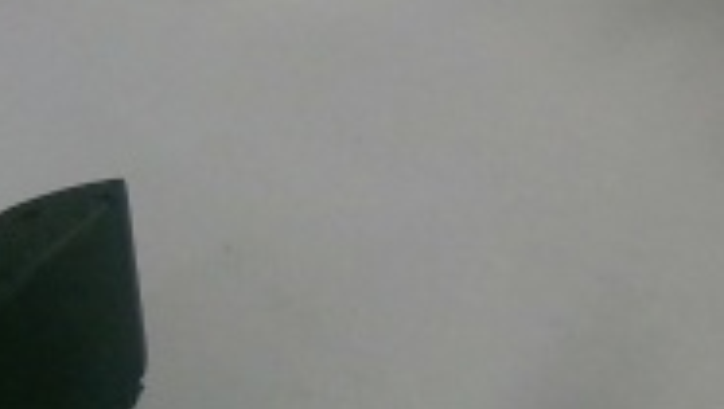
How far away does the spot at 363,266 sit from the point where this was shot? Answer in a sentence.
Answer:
The estimated depth of the spot at 363,266 from the camera is 20.4 centimetres.
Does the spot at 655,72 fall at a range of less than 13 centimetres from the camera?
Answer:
No
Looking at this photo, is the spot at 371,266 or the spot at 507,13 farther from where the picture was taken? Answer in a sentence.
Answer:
Of the spot at 371,266 and the spot at 507,13, the one farther from the camera is the spot at 507,13.
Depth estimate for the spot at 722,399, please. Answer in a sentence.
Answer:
From where the picture was taken, the spot at 722,399 is about 19.7 centimetres away.
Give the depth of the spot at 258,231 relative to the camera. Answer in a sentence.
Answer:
Measured from the camera, the spot at 258,231 is 20.5 centimetres away.
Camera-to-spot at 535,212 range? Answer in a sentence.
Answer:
Relative to the camera, the spot at 535,212 sits at a depth of 22.7 centimetres.
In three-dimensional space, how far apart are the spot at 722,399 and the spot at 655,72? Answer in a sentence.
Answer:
A string stretched from the spot at 722,399 to the spot at 655,72 would measure 13.1 centimetres.
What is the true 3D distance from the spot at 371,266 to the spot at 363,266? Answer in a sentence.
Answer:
The distance from the spot at 371,266 to the spot at 363,266 is 0.2 centimetres.
